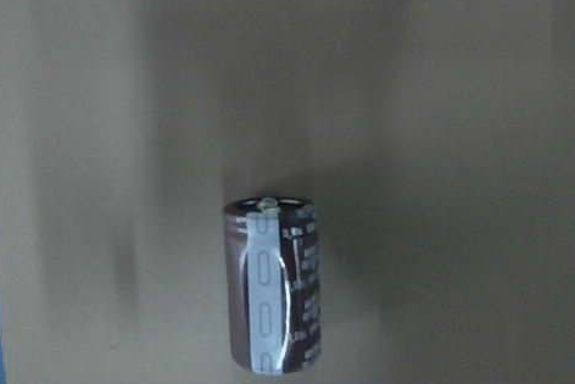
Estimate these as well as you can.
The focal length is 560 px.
**Question:** How long does the capacitor measure from end to end in cm?
**Answer:** 6 cm.

**Question:** How wide is the capacitor, so I know how far to open the claw in cm?
**Answer:** 3 cm.

